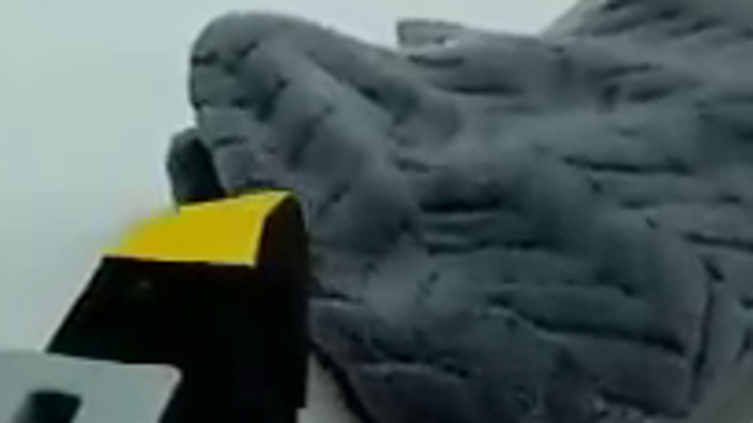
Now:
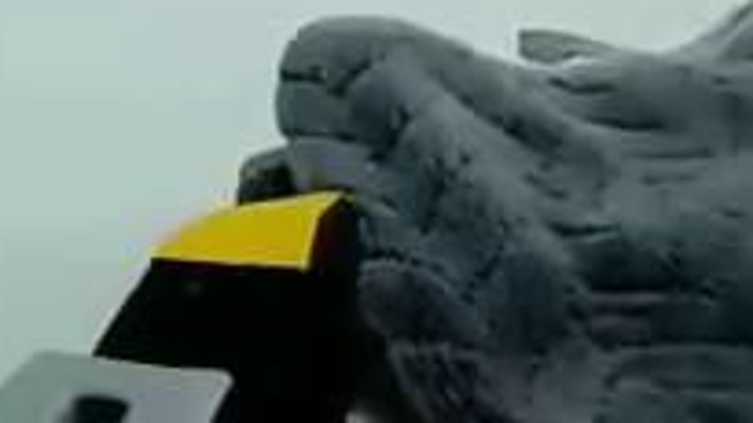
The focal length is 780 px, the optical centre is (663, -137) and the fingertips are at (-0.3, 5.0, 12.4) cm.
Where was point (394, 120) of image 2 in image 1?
[271, 86]
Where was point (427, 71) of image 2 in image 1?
[301, 49]
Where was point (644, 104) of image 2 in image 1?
[489, 72]
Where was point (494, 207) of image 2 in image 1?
[347, 150]
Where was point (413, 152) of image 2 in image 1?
[285, 110]
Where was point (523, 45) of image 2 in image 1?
[401, 34]
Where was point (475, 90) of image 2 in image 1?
[337, 62]
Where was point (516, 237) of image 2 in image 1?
[362, 172]
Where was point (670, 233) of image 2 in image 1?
[491, 166]
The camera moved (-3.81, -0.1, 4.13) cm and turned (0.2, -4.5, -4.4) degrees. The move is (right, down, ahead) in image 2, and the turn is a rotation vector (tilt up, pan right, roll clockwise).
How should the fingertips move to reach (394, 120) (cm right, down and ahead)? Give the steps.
Same point in image 1: (271, 86)
Lens distortion: too large to triangulate
Depth ≈ 15.0 cm
Right of the camera ≈ -5.6 cm
Down from the camera ≈ 5.4 cm
Offset = (right, down, depth) - fingertips = (-5.6, 5.4, 15.0) - (-0.3, 5.0, 12.4) = (-5.3, 0.4, 2.6) cm
Between the fingers? no
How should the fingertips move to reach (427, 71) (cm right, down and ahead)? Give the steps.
Same point in image 1: (301, 49)
Lens distortion: too large to triangulate
Depth ≈ 16.9 cm
Right of the camera ≈ -5.4 cm
Down from the camera ≈ 4.8 cm
Offset = (right, down, depth) - fingertips = (-5.4, 4.8, 16.9) - (-0.3, 5.0, 12.4) = (-5.1, -0.2, 4.5) cm
Between the fingers? no
